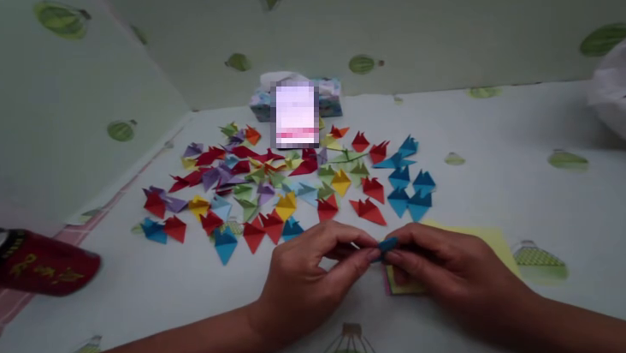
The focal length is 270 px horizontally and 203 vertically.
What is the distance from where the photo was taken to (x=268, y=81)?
50.4 cm

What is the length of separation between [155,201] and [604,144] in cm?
64.0

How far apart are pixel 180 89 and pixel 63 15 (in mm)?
235

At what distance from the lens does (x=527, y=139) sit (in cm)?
38.3

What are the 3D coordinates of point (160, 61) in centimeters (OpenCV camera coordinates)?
(-33.0, -33.1, 57.1)

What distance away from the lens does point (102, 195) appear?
0.460 meters

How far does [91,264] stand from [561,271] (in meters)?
0.517

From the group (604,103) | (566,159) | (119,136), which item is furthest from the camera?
(119,136)

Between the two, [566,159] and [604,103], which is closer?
[604,103]

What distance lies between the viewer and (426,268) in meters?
0.211

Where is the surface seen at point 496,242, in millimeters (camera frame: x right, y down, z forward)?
(191, 91, 276)

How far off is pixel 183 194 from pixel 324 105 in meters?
0.314

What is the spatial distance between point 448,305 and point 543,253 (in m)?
0.144

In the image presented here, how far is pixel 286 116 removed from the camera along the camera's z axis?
0.493 m

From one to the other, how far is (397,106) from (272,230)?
1.253ft

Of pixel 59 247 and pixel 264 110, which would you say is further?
pixel 264 110

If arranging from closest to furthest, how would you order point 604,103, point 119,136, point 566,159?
1. point 604,103
2. point 566,159
3. point 119,136

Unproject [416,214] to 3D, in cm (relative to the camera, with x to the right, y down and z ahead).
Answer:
(12.5, 6.0, 32.0)

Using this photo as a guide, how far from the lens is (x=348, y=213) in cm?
33.9

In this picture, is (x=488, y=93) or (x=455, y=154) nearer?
(x=455, y=154)

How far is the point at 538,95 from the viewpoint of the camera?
1.504 feet

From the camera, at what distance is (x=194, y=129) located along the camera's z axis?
23.13 inches

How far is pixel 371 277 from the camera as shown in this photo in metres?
0.274
